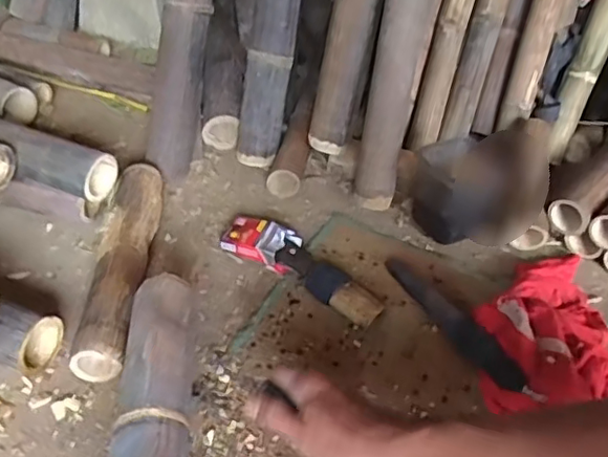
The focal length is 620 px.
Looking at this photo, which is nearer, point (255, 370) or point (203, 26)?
point (255, 370)

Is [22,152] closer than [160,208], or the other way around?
[22,152]

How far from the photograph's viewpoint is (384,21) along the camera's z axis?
35.71 inches

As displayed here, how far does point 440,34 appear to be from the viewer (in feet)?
3.389

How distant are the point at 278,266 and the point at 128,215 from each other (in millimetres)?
213

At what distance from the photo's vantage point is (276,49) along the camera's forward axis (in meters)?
0.960

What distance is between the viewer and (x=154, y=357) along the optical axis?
576mm

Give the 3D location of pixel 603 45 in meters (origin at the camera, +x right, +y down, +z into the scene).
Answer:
(0.514, -0.314, 1.057)

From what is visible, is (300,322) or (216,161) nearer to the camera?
(300,322)

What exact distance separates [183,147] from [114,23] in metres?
0.537

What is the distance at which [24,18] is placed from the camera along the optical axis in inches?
51.61

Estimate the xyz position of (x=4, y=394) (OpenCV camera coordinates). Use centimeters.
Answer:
(-32.8, 18.2, 67.4)

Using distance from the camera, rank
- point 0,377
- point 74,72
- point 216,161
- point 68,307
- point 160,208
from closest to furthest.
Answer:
point 0,377 < point 68,307 < point 160,208 < point 216,161 < point 74,72

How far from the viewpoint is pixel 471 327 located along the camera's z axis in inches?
30.05

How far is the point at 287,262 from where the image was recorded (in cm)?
84.9

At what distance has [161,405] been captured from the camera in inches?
21.91

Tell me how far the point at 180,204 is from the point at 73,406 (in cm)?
36.6

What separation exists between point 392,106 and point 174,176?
351mm

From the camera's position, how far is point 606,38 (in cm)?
107.0

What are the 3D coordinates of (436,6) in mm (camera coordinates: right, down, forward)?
(221, -369, 1025)

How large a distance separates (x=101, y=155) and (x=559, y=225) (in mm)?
654

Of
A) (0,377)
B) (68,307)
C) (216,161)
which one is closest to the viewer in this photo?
(0,377)

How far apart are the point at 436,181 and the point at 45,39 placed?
0.843 meters
